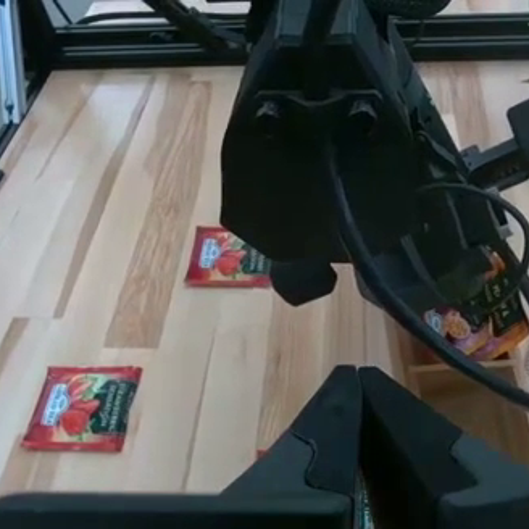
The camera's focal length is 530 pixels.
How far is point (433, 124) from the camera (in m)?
0.23
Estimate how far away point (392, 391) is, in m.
0.09
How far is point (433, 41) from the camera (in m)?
0.63
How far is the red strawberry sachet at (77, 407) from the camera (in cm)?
40.9
